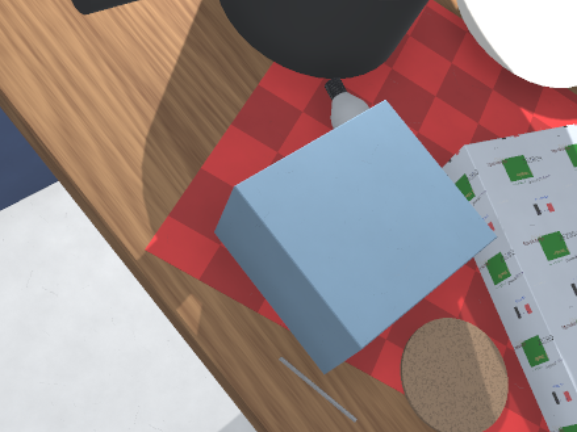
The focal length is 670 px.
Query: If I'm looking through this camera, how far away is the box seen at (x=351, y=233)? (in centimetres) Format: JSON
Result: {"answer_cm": 49.0}
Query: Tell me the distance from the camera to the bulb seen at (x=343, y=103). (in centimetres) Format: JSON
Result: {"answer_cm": 60.4}
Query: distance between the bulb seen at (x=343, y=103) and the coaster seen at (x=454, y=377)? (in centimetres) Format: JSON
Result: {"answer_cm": 25.8}
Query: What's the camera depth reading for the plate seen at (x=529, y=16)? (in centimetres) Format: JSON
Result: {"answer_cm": 76.6}
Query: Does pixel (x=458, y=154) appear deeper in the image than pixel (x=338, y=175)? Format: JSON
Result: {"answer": true}
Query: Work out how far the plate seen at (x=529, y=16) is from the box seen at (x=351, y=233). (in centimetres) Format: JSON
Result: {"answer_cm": 43.5}
